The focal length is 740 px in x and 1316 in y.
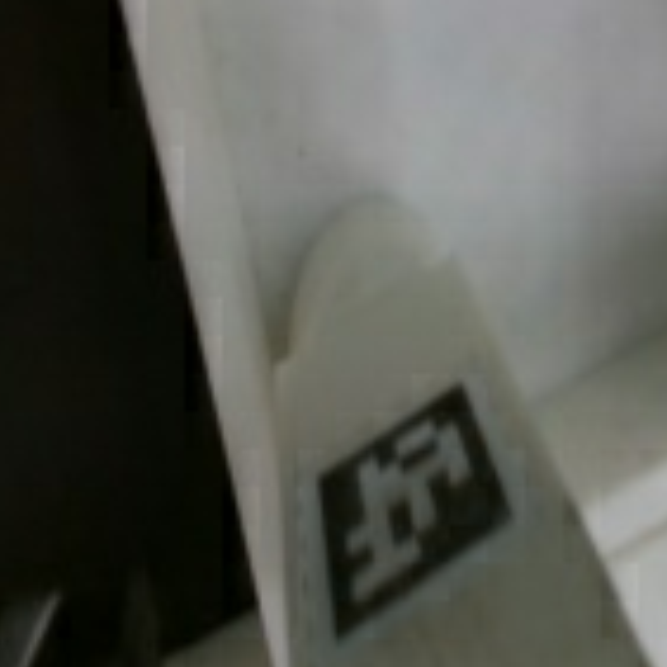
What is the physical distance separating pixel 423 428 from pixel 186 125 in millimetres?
43

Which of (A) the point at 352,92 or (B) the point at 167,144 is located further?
(A) the point at 352,92

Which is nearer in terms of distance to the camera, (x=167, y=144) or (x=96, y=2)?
(x=167, y=144)

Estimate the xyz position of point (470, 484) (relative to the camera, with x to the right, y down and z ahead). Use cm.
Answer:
(1.6, 1.0, 8.4)

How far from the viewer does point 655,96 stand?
14.2 centimetres

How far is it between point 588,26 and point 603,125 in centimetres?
1.2

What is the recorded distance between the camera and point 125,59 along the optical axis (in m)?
0.134

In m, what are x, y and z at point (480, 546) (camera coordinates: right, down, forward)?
(0.015, 0.013, 0.078)

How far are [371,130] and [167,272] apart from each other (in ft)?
0.133

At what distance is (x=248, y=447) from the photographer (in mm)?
122

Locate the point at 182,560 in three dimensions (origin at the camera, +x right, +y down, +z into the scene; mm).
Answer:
(-30, 25, 156)

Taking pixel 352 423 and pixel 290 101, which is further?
pixel 290 101

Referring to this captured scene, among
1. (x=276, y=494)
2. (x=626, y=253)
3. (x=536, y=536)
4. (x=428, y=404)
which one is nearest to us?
(x=536, y=536)

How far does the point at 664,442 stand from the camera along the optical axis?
133 mm

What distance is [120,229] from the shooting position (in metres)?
0.141

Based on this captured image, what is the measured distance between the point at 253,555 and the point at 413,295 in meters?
0.036

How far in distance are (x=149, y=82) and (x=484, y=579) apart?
0.204 ft

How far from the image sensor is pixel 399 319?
113 mm

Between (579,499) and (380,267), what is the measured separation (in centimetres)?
4.4

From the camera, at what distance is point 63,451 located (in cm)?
14.9

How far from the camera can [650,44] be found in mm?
139

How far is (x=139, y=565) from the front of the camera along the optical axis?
0.156 metres

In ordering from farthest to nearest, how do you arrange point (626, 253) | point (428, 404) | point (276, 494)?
point (626, 253), point (276, 494), point (428, 404)
